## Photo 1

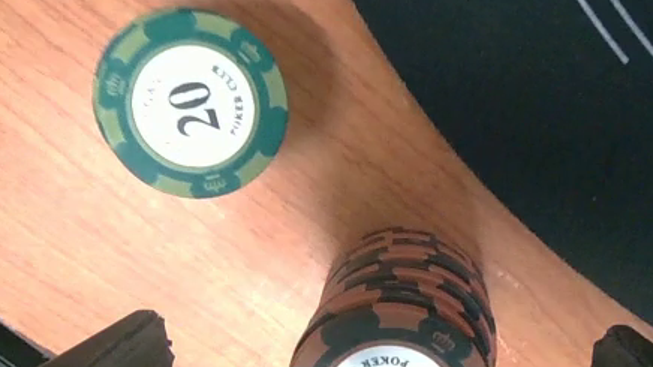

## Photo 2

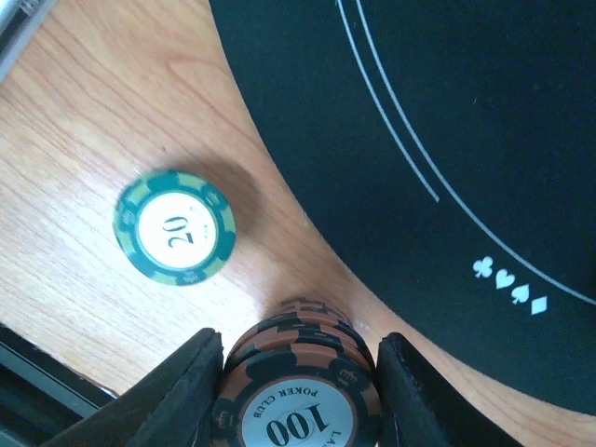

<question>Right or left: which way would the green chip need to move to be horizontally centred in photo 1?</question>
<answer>right</answer>
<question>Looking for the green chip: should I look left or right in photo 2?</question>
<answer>left</answer>
